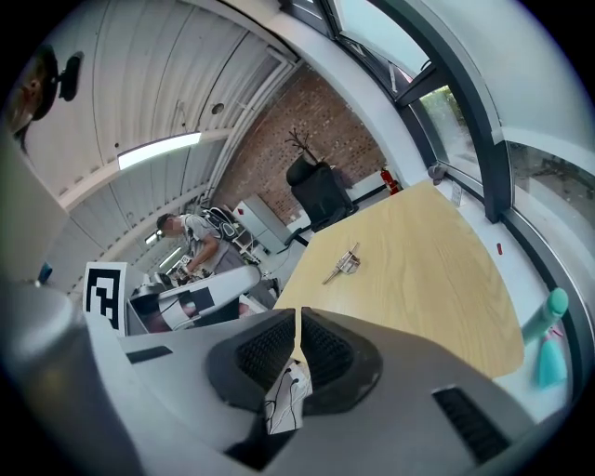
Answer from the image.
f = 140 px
The photo places the spot at pixel column 325, row 127 at a depth of 2.01 m.
The distance of the spot at pixel column 378, row 256 from the clip seen at column 343, row 265 is about 0.10 m.
Depth comparison of the spot at pixel column 221, row 122 and the spot at pixel column 378, row 256: the farther is the spot at pixel column 221, row 122.
The range from the camera to the clip seen at column 343, row 265 is 0.39 m.
The distance of the spot at pixel column 225, row 196 from the spot at pixel column 240, row 191 is about 0.65 m.
Depth-wise, of the spot at pixel column 225, row 196 and the spot at pixel column 212, row 308, the nearer is the spot at pixel column 212, row 308.
